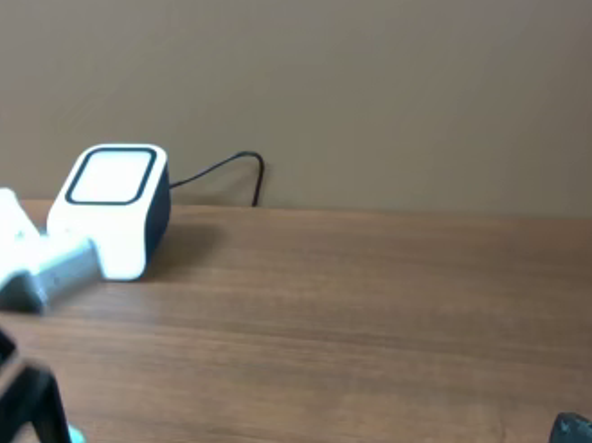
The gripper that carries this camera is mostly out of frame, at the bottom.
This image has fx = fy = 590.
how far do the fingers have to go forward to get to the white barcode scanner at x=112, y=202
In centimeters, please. 39
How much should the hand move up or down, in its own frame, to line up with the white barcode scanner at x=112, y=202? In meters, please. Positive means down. 0.12
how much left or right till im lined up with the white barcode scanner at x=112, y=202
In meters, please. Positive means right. -0.13
